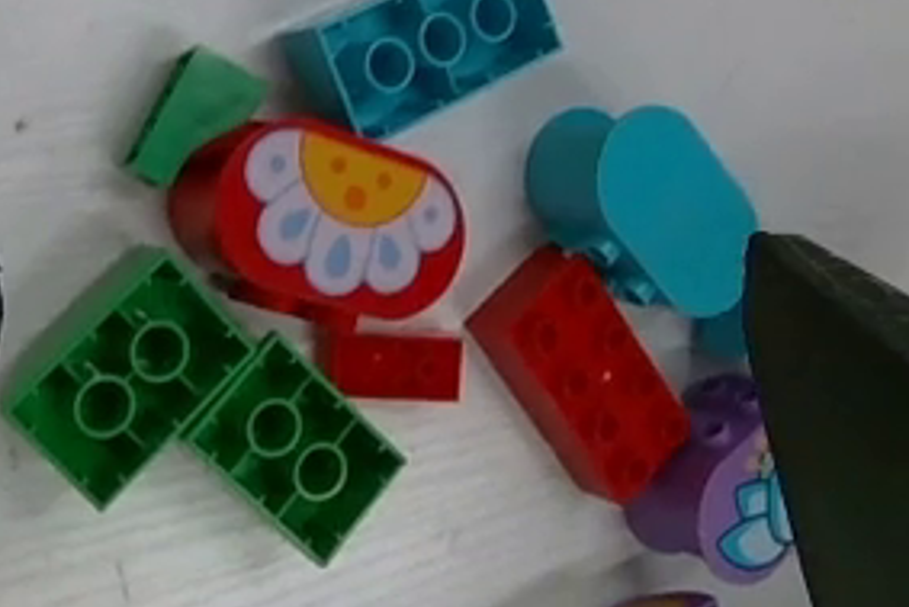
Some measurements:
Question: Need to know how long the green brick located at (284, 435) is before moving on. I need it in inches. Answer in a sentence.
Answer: I'd guess 1.7 inches.

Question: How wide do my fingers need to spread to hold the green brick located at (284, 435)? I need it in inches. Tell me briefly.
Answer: 1.2 inches

